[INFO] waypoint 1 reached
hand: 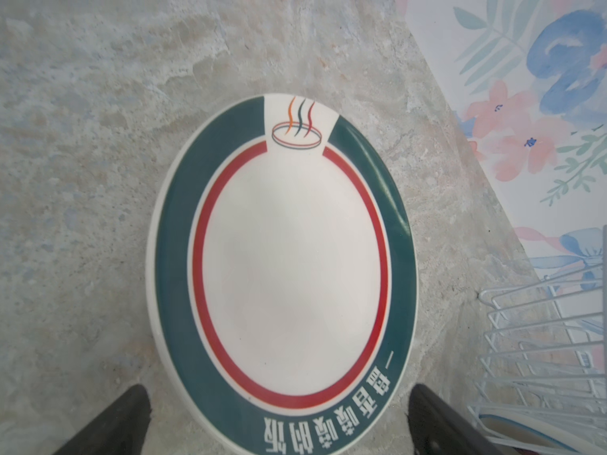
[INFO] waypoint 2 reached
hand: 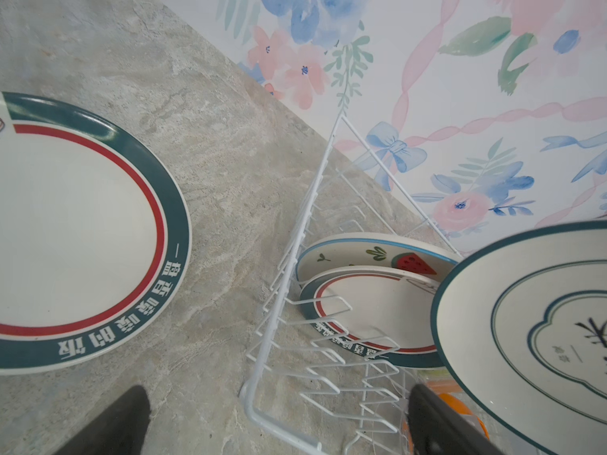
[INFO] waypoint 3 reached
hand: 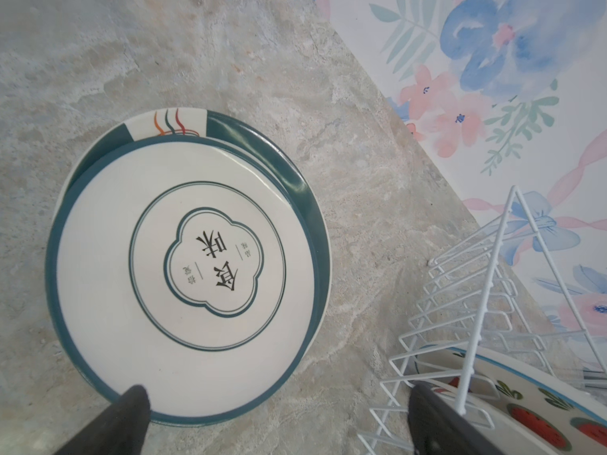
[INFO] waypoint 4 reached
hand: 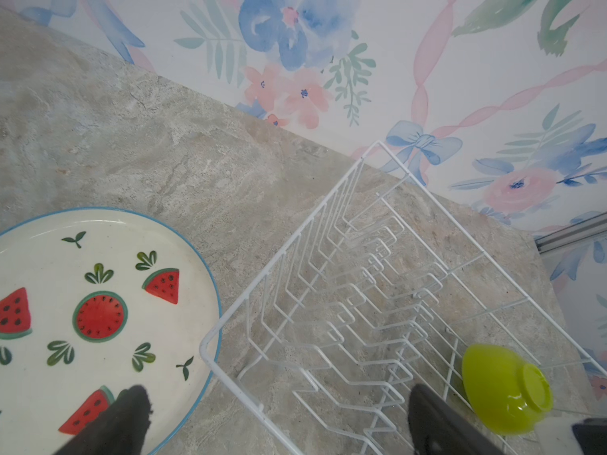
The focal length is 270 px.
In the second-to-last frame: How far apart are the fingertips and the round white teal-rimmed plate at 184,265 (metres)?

0.114

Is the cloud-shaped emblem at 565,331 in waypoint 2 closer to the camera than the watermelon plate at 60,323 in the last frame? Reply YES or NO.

YES.

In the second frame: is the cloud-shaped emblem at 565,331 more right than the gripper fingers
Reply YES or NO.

YES.

